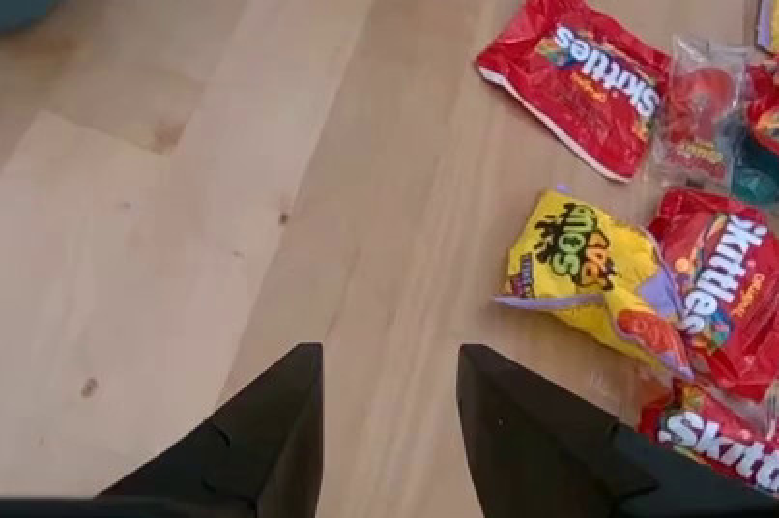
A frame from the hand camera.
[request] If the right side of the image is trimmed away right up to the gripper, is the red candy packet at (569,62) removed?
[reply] yes
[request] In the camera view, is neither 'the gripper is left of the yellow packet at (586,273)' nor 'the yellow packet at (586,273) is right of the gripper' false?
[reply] yes
